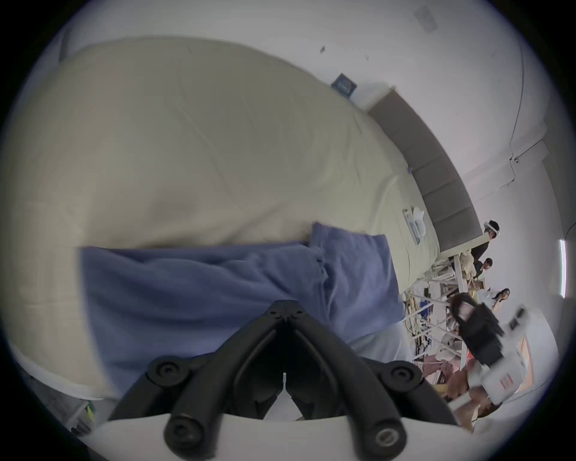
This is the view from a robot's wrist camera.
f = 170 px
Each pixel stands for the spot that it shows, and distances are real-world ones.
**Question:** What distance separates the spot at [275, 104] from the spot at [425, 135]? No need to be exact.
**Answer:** Around 96cm.

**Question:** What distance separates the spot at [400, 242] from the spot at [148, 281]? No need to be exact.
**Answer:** Around 54cm.

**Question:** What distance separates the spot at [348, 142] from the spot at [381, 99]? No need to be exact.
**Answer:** Around 95cm.

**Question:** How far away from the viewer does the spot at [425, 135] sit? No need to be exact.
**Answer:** That's 68cm.

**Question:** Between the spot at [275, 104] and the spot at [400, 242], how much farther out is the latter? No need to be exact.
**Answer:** About 10cm further away.

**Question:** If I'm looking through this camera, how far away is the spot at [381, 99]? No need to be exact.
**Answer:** About 88cm from the camera.

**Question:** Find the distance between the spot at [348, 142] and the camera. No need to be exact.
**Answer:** The spot at [348, 142] sits about 46cm away.

